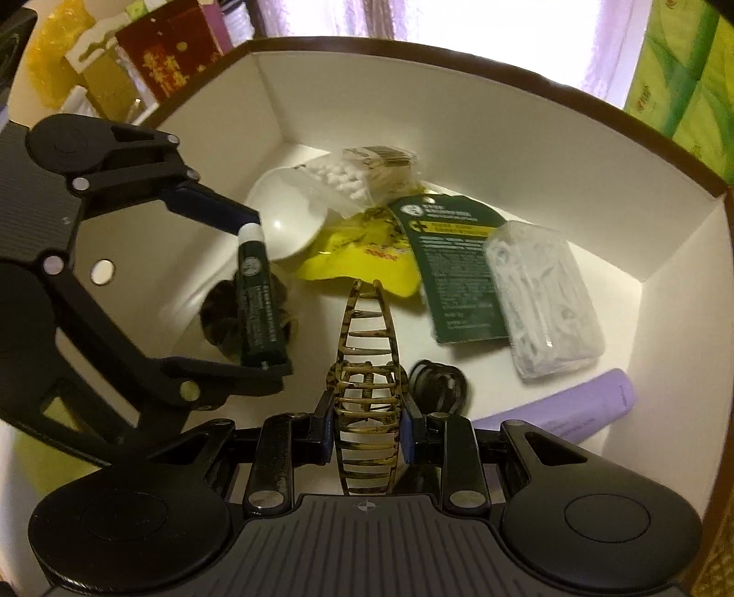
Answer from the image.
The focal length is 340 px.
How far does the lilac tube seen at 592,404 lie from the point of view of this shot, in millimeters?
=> Close to 155 mm.
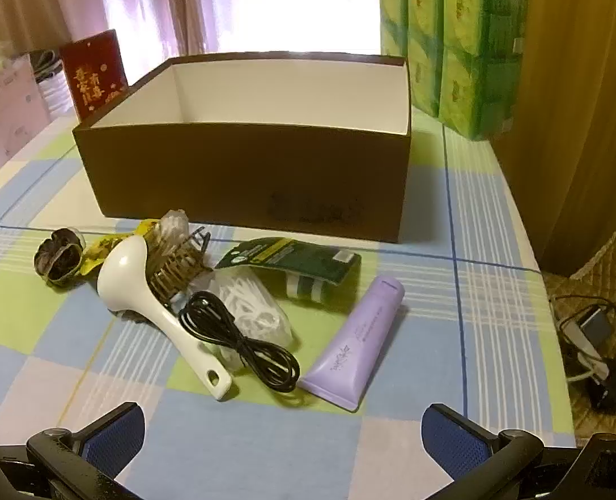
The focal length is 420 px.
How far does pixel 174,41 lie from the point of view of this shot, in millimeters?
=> Close to 1496 mm.
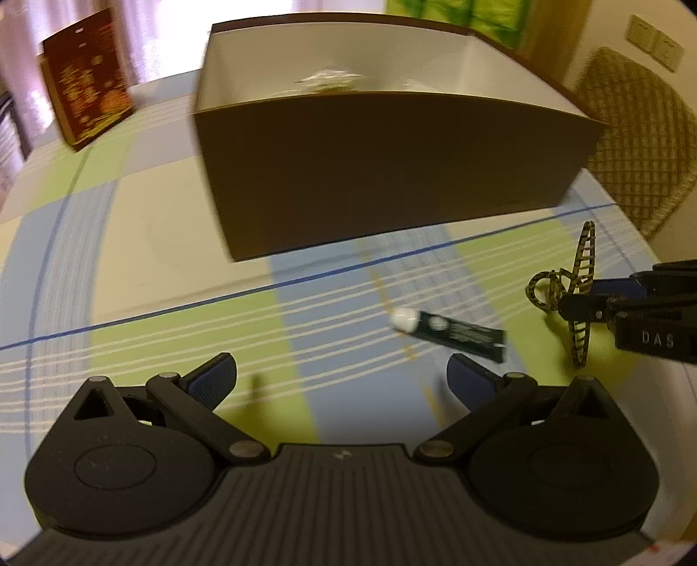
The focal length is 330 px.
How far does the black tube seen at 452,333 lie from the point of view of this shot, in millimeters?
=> Close to 200 mm.
